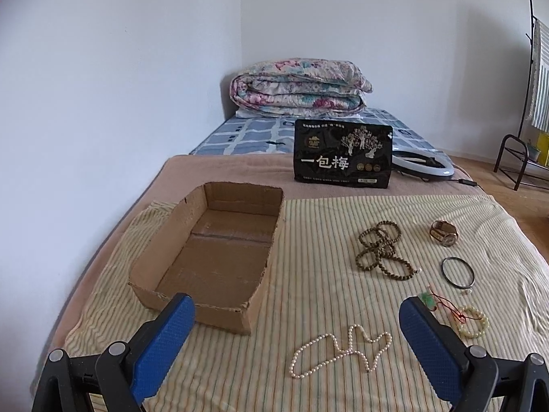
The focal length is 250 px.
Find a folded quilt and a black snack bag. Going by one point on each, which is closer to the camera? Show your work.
Folded quilt: at (300, 88), depth ≈ 115.1 cm
Black snack bag: at (342, 153), depth ≈ 56.1 cm
Depths: 56.1 < 115.1
Closer: black snack bag
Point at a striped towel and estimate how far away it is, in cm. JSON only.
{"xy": [314, 395], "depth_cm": 22.3}
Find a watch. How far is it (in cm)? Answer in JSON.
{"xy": [444, 233], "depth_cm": 43.6}
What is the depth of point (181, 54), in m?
0.646
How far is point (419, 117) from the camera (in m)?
1.632
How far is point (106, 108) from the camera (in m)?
0.373
